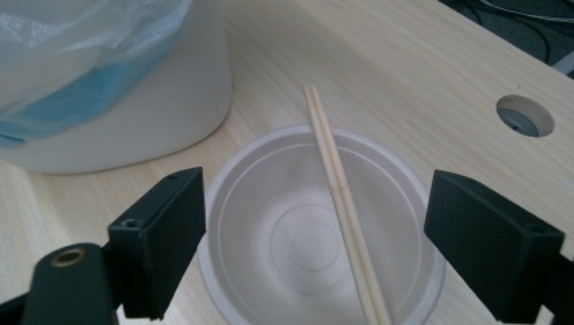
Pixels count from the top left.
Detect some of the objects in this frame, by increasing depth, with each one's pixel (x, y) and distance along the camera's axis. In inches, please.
- clear plastic bag: [64, 62]; 4.9 in
- wooden chopstick: [374, 308]; 5.2 in
- white trash bin: [187, 95]; 7.4 in
- white paper bowl: [272, 251]; 7.7 in

